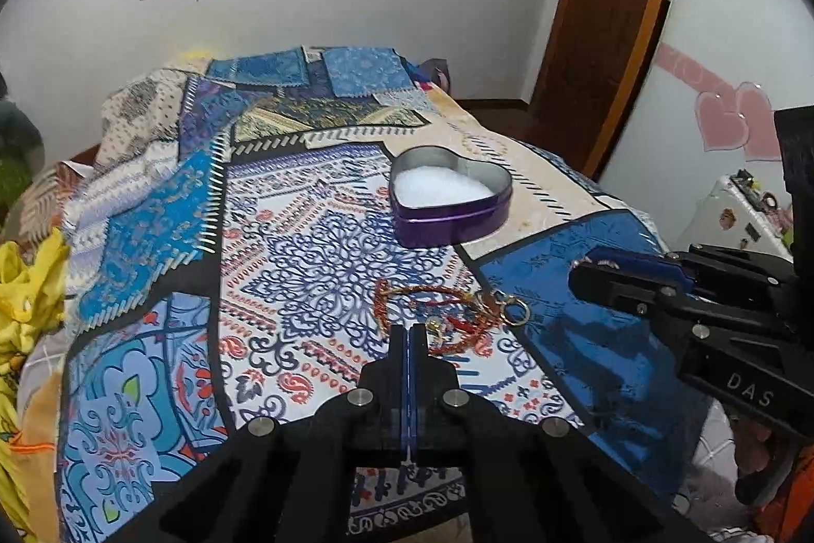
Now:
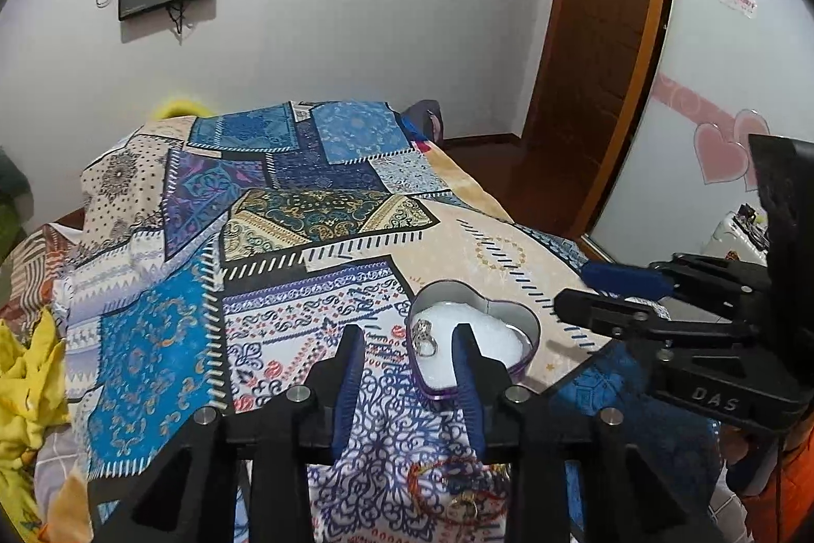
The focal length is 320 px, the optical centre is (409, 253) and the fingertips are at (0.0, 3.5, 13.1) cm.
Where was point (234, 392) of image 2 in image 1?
[225, 226]
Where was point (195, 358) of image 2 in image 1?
[195, 208]
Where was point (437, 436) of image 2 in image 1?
[409, 267]
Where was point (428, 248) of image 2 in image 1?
[417, 139]
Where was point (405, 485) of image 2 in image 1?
[372, 307]
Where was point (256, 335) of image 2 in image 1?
[254, 192]
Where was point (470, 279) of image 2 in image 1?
[451, 148]
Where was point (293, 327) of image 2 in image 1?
[288, 186]
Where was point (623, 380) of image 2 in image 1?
[598, 244]
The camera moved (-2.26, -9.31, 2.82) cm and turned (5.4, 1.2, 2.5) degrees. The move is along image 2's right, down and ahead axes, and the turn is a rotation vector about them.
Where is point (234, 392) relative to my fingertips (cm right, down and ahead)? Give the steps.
In image 1: (225, 226)
Lens distortion: too large to triangulate
Estimated depth ≈ 18.7 cm
Right of the camera ≈ -12.5 cm
Down from the camera ≈ 9.9 cm
Offset = (right, down, depth) - fingertips = (-12.5, 9.9, 18.7) - (0.0, 3.5, 13.1) = (-12.5, 6.4, 5.6) cm
Between the fingers? no
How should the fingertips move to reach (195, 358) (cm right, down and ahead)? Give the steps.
In image 1: (195, 208)
Lens distortion: too large to triangulate
Estimated depth ≈ 20.5 cm
Right of the camera ≈ -17.2 cm
Down from the camera ≈ 8.4 cm
Offset = (right, down, depth) - fingertips = (-17.2, 8.4, 20.5) - (0.0, 3.5, 13.1) = (-17.2, 4.9, 7.4) cm
Between the fingers? no
